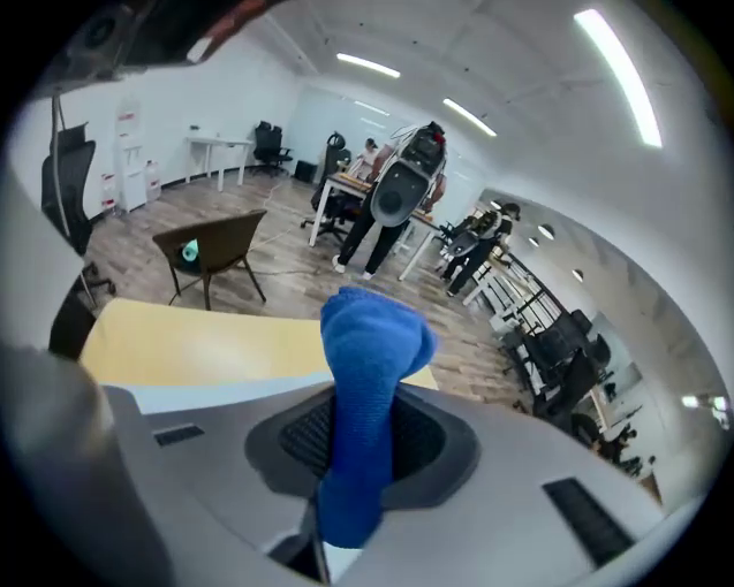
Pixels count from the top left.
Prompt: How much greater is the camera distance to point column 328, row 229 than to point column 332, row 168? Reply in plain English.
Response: by 0.48 m

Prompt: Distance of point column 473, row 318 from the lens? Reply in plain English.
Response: 2.29 m, roughly.

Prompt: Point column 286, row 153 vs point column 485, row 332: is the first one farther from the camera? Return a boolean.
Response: true

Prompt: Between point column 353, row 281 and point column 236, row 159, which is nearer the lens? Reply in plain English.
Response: Point column 353, row 281 is the nearer one.

